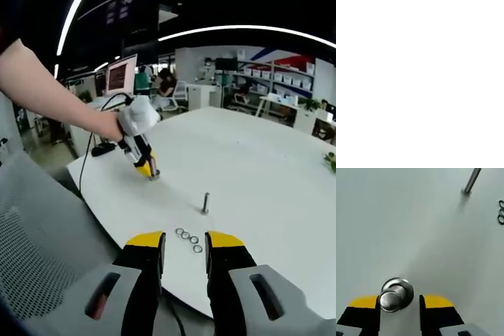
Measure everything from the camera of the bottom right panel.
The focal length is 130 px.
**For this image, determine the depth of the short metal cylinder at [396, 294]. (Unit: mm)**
It's roughly 91 millimetres from the lens.

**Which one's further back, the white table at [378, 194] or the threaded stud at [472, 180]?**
I think the white table.

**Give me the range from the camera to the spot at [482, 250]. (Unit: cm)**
The depth is 17.2 centimetres.

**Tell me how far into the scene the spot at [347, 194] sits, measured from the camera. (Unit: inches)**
Its depth is about 7.1 inches.

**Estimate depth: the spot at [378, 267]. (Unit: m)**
Looks like 0.158 metres.

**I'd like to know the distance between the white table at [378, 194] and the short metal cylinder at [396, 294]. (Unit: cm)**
I'd say 16.0 centimetres.

